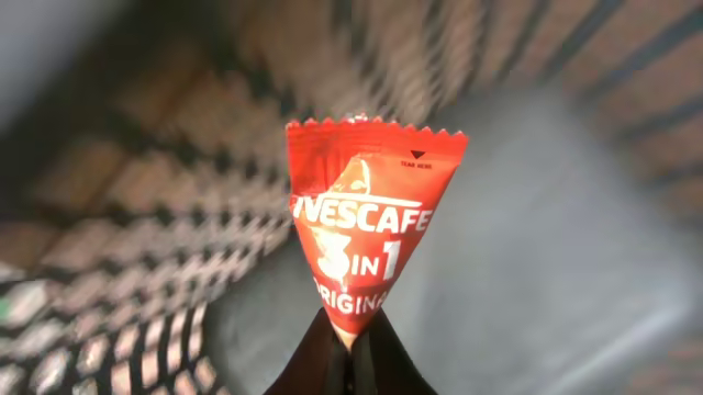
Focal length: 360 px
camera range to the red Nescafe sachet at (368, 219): 7.0 cm
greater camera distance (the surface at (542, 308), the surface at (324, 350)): the surface at (542, 308)
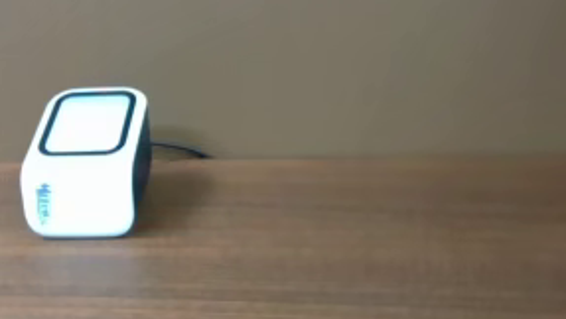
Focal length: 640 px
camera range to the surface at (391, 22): 58.4 cm
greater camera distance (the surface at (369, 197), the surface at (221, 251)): the surface at (369, 197)
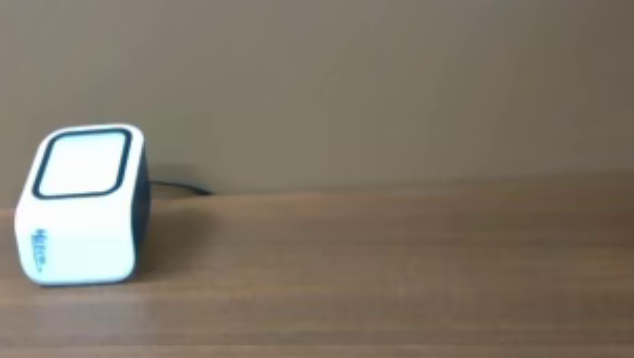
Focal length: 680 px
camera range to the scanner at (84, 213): 48.2 cm
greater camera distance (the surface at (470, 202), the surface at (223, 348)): the surface at (470, 202)
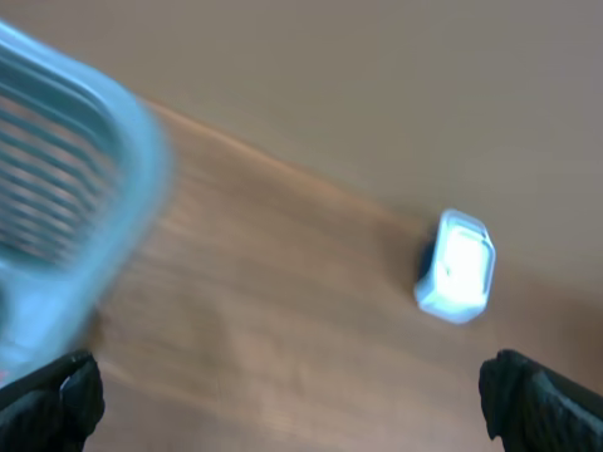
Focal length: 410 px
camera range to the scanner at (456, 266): 58.6 cm
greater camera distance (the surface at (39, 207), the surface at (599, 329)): the surface at (599, 329)
